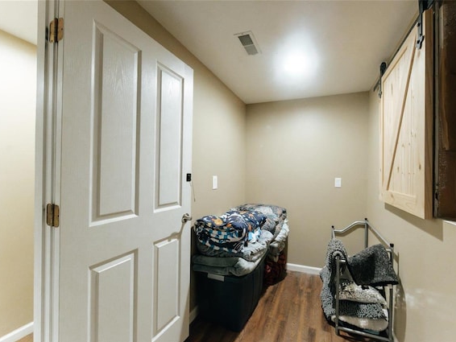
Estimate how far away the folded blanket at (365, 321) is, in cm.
163.4
